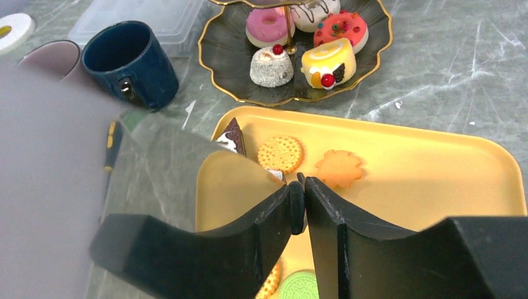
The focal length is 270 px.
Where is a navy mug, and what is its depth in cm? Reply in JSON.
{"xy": [127, 38], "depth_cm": 35.3}
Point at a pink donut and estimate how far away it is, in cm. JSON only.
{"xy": [266, 29], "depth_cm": 36.5}
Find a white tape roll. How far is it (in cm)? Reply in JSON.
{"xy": [17, 23], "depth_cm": 53.7}
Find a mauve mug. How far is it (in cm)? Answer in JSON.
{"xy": [53, 59], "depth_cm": 35.2}
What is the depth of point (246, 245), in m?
0.071
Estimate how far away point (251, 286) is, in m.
0.077
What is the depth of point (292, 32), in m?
0.374
